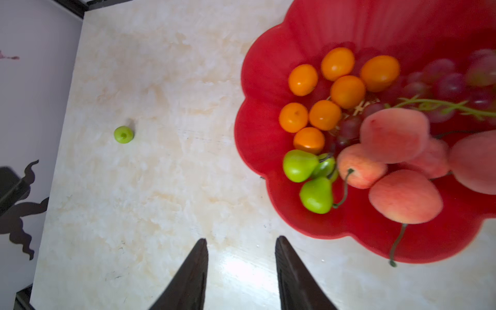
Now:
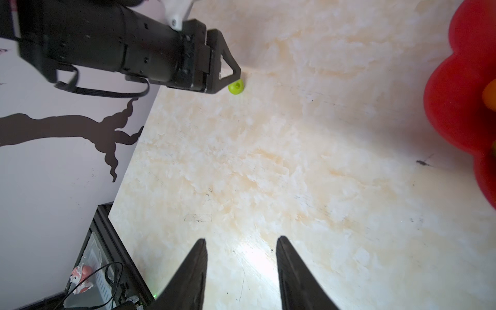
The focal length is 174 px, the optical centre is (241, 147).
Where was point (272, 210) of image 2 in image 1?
[175, 247]
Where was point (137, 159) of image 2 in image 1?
[49, 228]
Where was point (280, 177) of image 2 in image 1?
[176, 214]
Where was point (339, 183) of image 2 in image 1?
[217, 208]
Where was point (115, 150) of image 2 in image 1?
[22, 225]
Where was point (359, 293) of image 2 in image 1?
[244, 299]
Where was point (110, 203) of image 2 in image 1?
[30, 285]
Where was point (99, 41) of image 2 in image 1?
moved
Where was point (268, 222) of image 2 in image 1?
[174, 259]
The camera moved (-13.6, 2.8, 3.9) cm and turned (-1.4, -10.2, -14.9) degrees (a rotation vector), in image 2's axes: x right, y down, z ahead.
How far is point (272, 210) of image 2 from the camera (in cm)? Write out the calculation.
In image 1: (175, 247)
Lens distortion: small, but non-square pixels can throw off triangulation
Depth ≈ 26.2 cm
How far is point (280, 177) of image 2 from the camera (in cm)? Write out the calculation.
In image 1: (176, 214)
Lens distortion: small
Without the rotation = (176, 214) rotated by (1.4, 10.2, 14.9) degrees = (196, 192)
Parallax in x = 196 - 280 = -84 px
Pixels from centre = 196 - 241 = -45 px
Depth = (focal length * move right - pixels from centre * move ahead) / parallax = (174 * (-13.6) - (-45) * 3.9) / (-84) = (-2366.4 - (-175.5)) / (-84) = -2190.9 / (-84) = 26.1 cm
